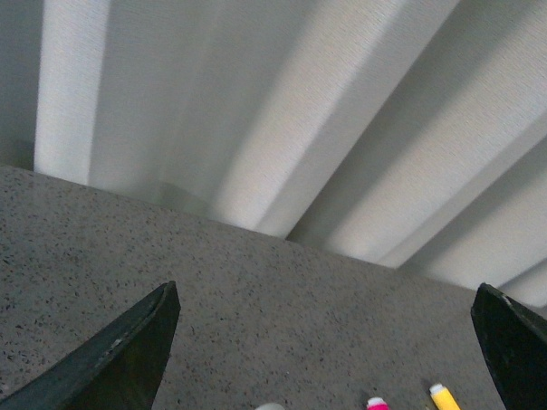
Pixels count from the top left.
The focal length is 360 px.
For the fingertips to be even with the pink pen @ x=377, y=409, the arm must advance 0.087 meters.
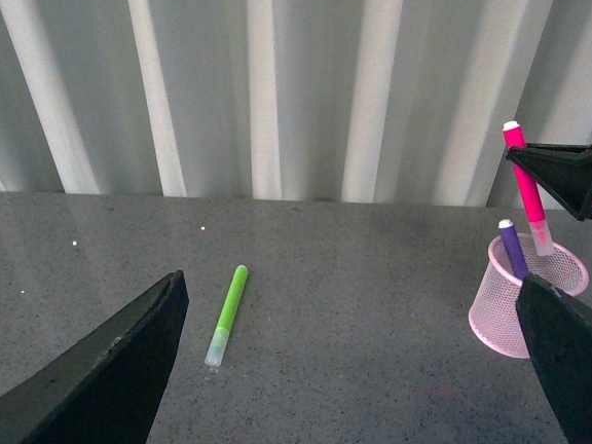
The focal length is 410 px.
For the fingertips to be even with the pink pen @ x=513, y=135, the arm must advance 0.242 meters.
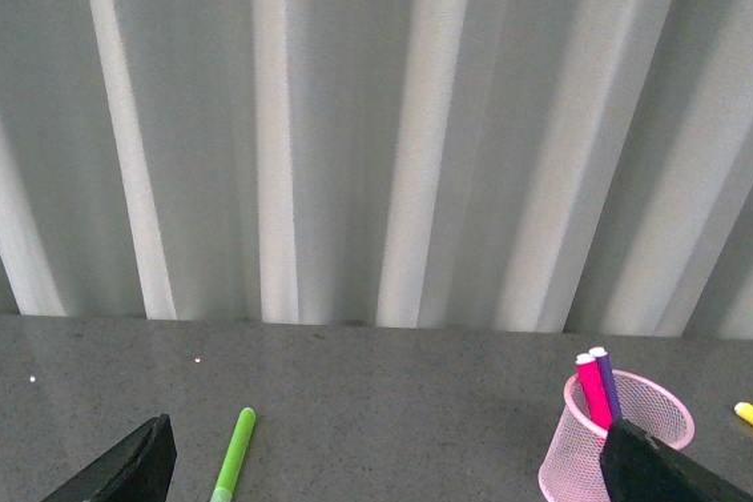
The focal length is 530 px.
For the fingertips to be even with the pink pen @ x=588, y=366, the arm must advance 0.241 meters.
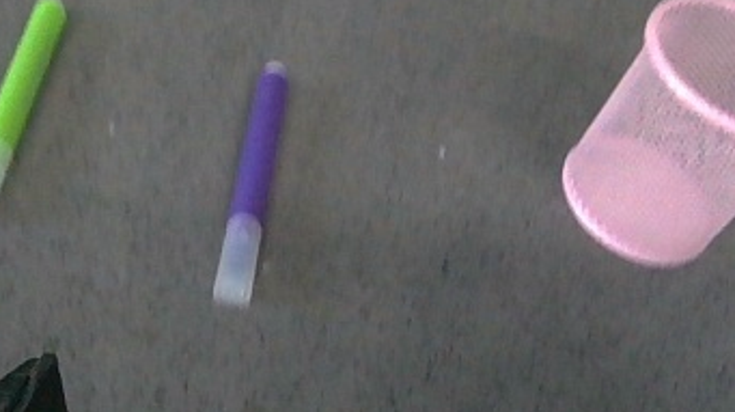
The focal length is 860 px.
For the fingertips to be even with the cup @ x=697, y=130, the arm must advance 0.240 meters.
